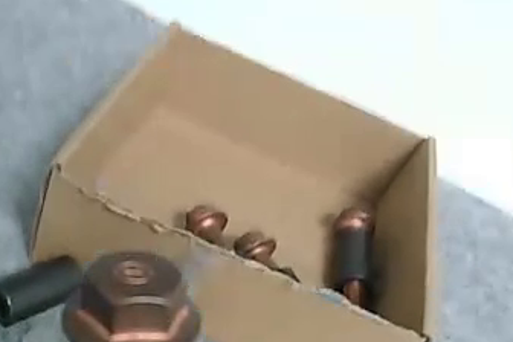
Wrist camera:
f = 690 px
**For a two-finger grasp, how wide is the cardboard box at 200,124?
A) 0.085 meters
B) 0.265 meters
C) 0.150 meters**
C) 0.150 meters

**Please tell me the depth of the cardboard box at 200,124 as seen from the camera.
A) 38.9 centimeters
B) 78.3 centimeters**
A) 38.9 centimeters

